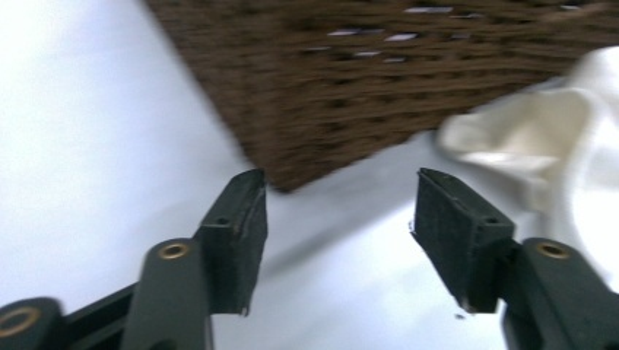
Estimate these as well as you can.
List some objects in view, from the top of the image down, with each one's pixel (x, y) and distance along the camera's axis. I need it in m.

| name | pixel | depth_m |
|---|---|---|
| brown woven basket | [307, 89] | 0.115 |
| white cloth | [561, 145] | 0.189 |

